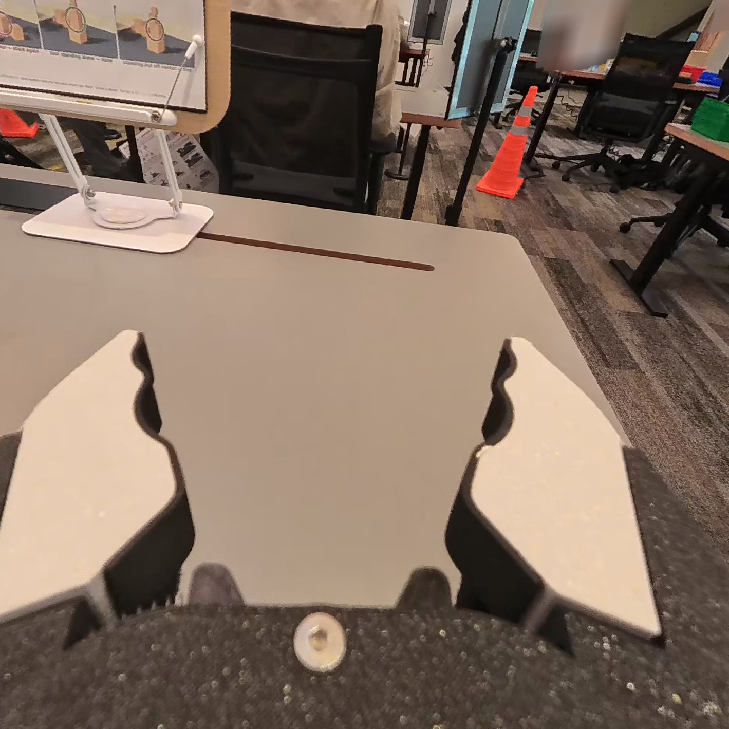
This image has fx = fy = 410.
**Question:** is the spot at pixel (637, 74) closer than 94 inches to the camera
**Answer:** no

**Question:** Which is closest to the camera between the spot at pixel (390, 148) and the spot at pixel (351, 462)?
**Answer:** the spot at pixel (351, 462)

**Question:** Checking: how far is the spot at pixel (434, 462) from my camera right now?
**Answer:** about 13.4 inches

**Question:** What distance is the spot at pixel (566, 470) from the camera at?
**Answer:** about 3.2 inches

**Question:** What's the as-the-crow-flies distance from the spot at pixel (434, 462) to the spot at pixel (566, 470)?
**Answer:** about 10.4 inches

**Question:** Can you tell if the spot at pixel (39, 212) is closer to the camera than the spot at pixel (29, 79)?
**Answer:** no

